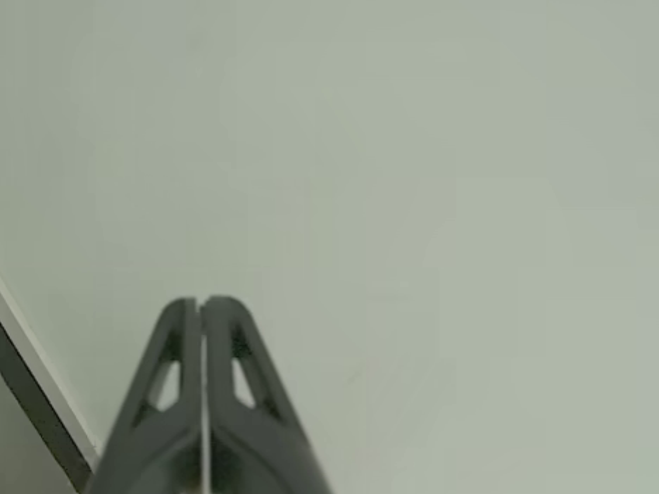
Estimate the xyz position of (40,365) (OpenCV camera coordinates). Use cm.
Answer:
(-36.1, 14.9, 81.5)

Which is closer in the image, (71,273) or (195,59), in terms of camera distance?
(195,59)

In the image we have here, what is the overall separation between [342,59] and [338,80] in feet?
0.064

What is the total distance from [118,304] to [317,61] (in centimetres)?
36.1

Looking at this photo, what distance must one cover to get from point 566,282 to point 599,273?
3.2 cm

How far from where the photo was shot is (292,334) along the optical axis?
81.2cm

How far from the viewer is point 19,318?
0.778 meters

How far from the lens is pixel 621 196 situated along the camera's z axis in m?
0.734

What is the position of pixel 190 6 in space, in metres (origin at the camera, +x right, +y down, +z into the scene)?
(-0.122, -0.215, 0.603)

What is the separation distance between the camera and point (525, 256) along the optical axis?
76.8 cm

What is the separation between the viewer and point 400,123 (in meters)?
0.678

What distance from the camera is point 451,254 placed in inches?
29.99

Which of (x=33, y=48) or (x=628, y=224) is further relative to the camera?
(x=628, y=224)

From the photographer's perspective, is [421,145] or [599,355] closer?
[421,145]

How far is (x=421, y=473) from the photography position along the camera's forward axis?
3.112 feet

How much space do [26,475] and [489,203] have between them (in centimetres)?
65.8

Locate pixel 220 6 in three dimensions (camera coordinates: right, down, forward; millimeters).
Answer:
(-96, -213, 606)

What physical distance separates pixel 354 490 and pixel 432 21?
0.632m

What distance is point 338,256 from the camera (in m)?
0.757

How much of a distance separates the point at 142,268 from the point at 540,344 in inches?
17.93

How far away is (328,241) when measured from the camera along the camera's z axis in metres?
0.744

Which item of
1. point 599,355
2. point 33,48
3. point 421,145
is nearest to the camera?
point 33,48

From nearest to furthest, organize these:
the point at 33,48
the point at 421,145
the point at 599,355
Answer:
the point at 33,48
the point at 421,145
the point at 599,355
